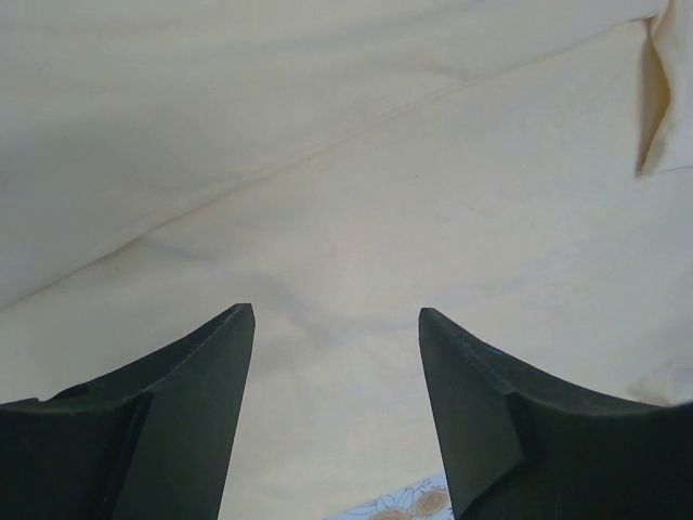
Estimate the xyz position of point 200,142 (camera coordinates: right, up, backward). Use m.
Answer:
(-0.066, 0.058, -0.203)

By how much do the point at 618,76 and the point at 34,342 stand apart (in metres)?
0.353

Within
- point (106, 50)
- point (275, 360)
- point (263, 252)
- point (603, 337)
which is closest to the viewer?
point (106, 50)

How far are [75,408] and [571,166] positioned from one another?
27.9 centimetres

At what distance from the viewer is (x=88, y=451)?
0.054m

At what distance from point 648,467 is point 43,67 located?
232 mm

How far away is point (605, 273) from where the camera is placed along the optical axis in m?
0.292

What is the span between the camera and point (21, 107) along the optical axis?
18.0cm

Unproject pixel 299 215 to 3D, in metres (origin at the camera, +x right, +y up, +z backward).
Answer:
(-0.020, 0.026, -0.226)

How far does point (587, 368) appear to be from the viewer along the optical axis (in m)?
0.320

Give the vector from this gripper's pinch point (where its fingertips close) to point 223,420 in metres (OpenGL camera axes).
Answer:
(-0.030, -0.025, 0.033)

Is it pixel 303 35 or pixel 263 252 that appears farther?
pixel 263 252

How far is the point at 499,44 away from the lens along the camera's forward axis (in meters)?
0.223

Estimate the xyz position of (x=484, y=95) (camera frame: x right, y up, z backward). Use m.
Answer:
(0.080, 0.091, -0.230)

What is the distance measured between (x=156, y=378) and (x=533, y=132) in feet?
0.786

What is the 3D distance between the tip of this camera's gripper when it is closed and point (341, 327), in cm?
10.7

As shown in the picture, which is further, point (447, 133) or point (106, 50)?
point (447, 133)

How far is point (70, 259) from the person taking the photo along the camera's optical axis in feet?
0.669

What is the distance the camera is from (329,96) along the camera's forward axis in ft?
0.691

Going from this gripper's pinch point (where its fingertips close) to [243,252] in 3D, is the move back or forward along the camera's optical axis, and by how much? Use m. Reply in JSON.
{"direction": "forward", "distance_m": 0.076}

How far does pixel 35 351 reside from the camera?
215 mm

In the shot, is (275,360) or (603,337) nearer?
(275,360)

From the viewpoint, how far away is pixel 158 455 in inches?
2.94

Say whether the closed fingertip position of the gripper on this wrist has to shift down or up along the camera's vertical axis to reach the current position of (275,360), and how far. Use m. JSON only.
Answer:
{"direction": "down", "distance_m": 0.039}

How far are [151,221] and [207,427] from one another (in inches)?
5.36

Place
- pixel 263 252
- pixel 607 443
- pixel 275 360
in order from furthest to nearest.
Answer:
pixel 275 360
pixel 263 252
pixel 607 443

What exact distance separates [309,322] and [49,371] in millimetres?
139
